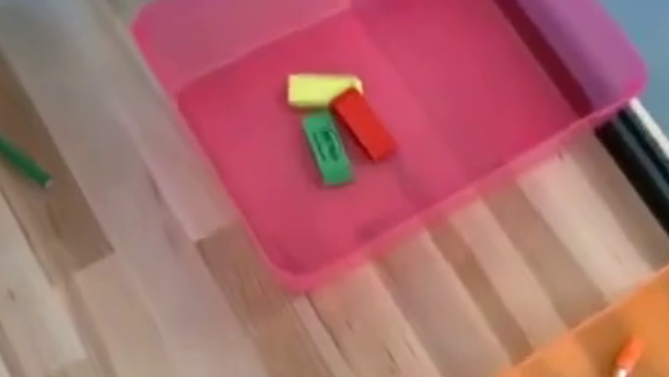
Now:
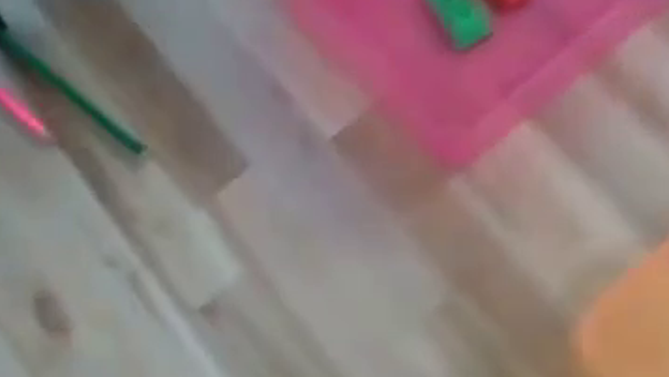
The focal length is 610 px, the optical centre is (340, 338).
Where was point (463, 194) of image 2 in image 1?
[305, 314]
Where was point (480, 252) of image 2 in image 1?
[311, 372]
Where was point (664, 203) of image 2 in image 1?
[470, 356]
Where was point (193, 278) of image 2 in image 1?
[35, 351]
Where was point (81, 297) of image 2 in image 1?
out of view
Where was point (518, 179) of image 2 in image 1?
[354, 312]
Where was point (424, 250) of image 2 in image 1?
[261, 362]
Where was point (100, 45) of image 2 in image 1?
out of view
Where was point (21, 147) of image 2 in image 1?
out of view
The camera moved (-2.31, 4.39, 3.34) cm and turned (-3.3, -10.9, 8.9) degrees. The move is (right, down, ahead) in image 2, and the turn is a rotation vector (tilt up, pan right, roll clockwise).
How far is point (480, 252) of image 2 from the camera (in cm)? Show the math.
Match in image 1: (311, 372)
Lens distortion: small
With the camera's turn undone = (311, 372) rotated by (3.3, 10.9, -8.9) degrees = (430, 332)
Disparity in y = 332 - 252 = 80 px
Pixels from centre = 332 - 338 = -6 px
Depth = (focal length * move down - pixels from centre * move ahead) / disparity = (610 * 4.39 - (-6) * 3.34) / 80 = (2677.9 - (-20.04)) / 80 = 2697.94 / 80 = 33.7 cm
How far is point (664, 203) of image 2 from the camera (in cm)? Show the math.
Match in image 1: (470, 356)
Lens distortion: small
With the camera's turn undone = (470, 356) rotated by (3.3, 10.9, -8.9) degrees = (596, 290)
Disparity in y = 290 - 203 = 87 px
Pixels from centre = 290 - 338 = -48 px
Depth = (focal length * move down - pixels from centre * move ahead) / disparity = (610 * 4.39 - (-48) * 3.34) / 87 = (2677.9 - (-160.32)) / 87 = 2838.22 / 87 = 32.6 cm
